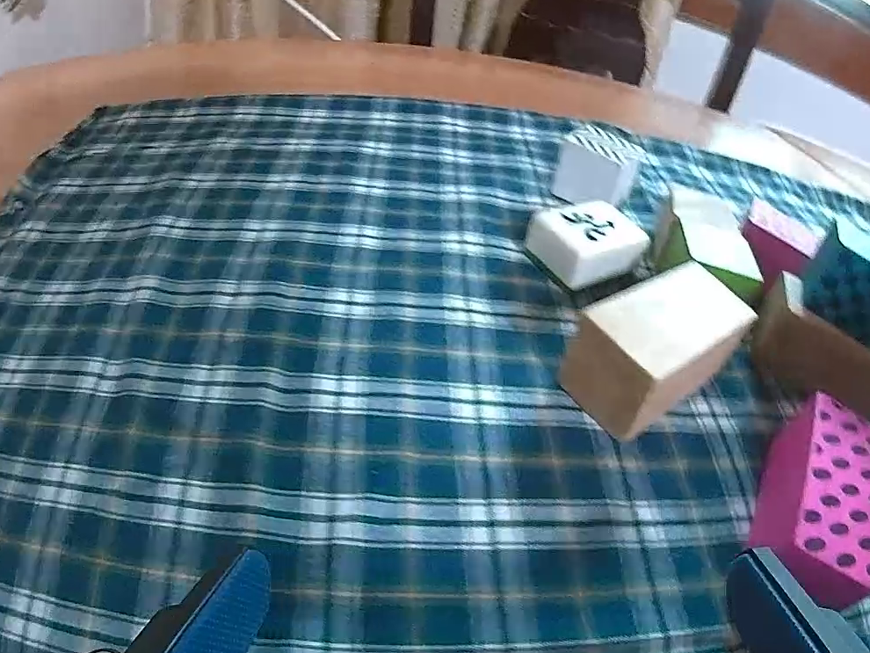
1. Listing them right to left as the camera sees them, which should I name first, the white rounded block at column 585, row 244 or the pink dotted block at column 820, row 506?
the pink dotted block
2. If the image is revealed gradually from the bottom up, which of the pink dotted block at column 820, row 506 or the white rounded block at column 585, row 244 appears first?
the pink dotted block
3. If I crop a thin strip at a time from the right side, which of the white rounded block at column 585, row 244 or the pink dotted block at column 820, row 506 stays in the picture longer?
the white rounded block
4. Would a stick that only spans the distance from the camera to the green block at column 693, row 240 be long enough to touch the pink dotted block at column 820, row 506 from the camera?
yes
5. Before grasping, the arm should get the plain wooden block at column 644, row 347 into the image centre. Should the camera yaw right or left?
right
